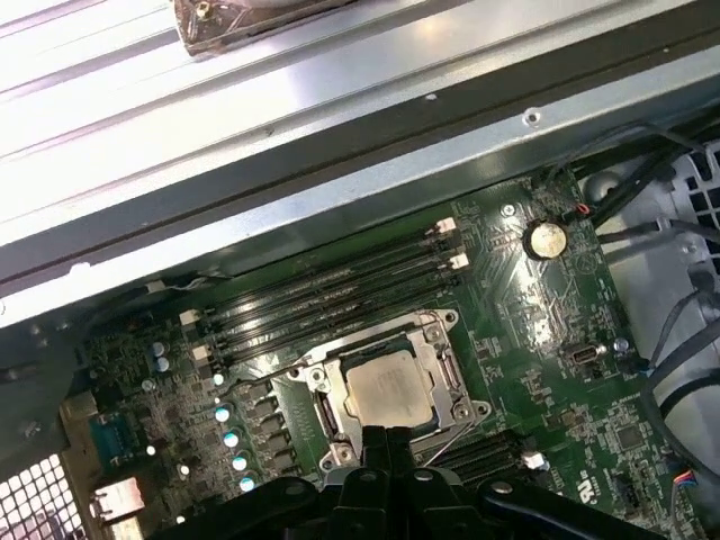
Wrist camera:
- Give me the range from the camera to the spot at pixel (x=17, y=363). Roughly is fine. Tell me briefly.
- Estimated at 18 centimetres.
- Estimate the camera's range to the cpu cover seen at (x=448, y=377). Roughly is fine. Tell me briefly.
- Estimated at 25 centimetres.
- depth from camera for the spot at pixel (x=604, y=415)
Roughly is fine. Tell me briefly.
- Roughly 25 centimetres.
